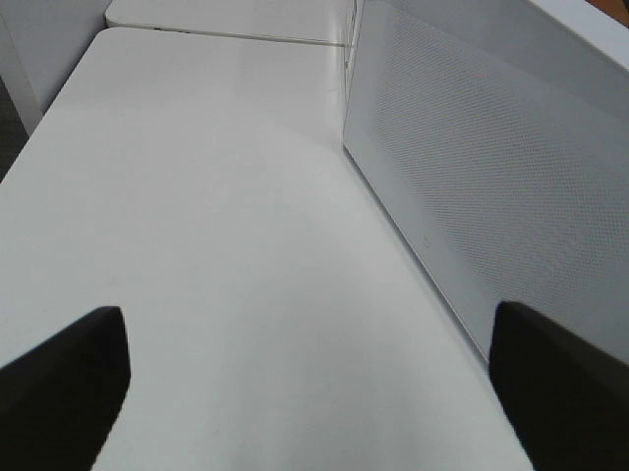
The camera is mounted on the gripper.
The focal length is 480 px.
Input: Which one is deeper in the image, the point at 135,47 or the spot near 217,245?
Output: the point at 135,47
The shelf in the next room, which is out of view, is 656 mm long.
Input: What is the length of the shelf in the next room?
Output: The shelf in the next room is 656 mm long.
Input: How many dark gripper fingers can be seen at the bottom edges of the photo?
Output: Two fingers.
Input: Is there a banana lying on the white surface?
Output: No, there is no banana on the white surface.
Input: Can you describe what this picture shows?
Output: A plain white surface with a grey, finely textured panel standing along its right side, and two dark rounded shapes in the lower corners.
